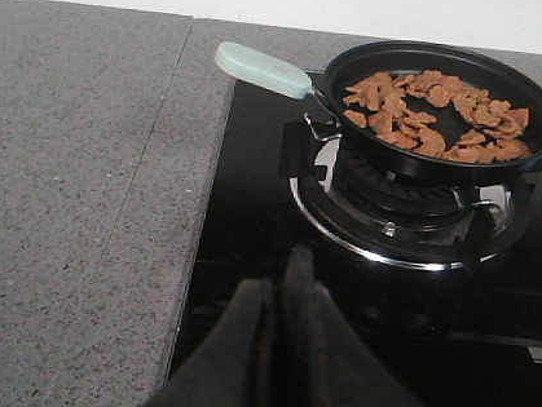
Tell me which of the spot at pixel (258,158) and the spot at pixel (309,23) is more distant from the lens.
The spot at pixel (309,23)
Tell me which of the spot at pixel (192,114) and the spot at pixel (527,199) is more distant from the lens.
The spot at pixel (192,114)
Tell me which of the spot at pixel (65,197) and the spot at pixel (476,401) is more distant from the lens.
The spot at pixel (65,197)
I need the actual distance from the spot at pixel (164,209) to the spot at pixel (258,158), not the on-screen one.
~9.2 cm
